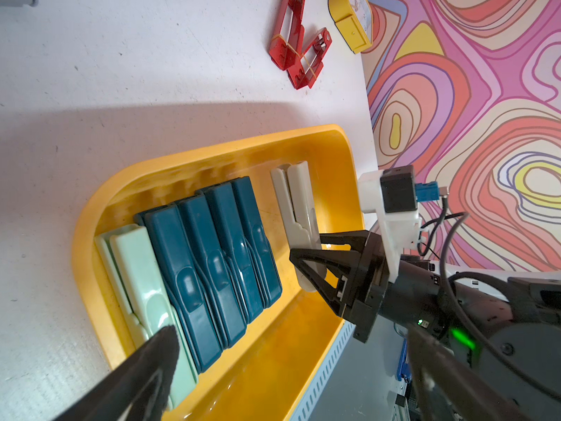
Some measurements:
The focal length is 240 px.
Q: How far back from the lens is the spot at (158,264) (mm)? Leave out the unit.
A: 186
Q: For this image, determine the depth of the spot at (269,385). In mm, please. Leave out the unit.
A: 250
Q: What's the distance from my viewpoint to the spot at (458,319) (mm)? Leave out the unit.
A: 189
Q: Which sits in front relative to the camera, the spot at (61,292) or the spot at (445,36)?
A: spot at (61,292)
Q: The spot at (471,378) closer than 120 mm to the lens?
A: yes
